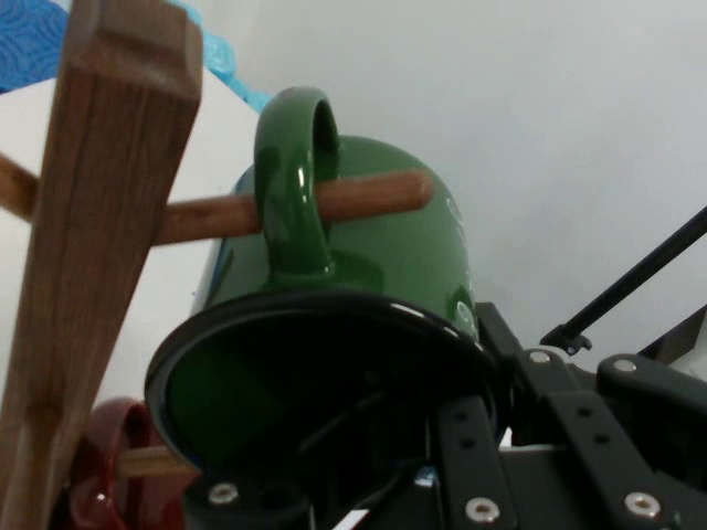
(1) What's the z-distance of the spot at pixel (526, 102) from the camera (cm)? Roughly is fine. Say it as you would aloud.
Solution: eighty-six centimetres
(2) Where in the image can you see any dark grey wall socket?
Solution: not found
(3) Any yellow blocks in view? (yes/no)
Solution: no
